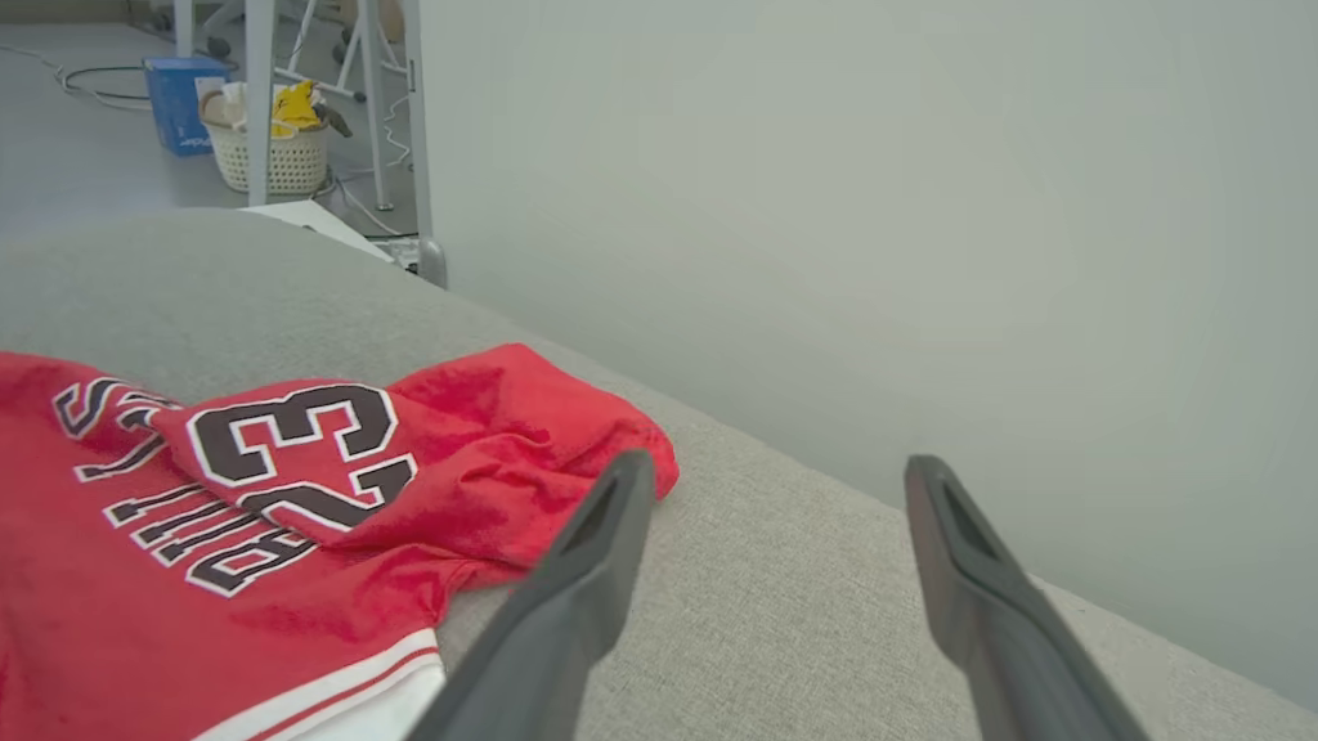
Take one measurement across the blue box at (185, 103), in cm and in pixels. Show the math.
Real span: about 21.9 cm
Edges: (185, 58), (185, 155)
Apparent span = 155 - 58 = 97 px
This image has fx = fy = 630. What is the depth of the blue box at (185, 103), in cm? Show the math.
Distance = focal length * real span / apparent span = 630 * 21.9 / 97 = 142.2 cm
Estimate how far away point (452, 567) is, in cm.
27.6
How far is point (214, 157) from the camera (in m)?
1.50
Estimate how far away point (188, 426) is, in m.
0.28
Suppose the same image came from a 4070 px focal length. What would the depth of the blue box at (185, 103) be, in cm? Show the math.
Distance = focal length * real span / apparent span = 4070 * 21.9 / 97 = 918.9 cm
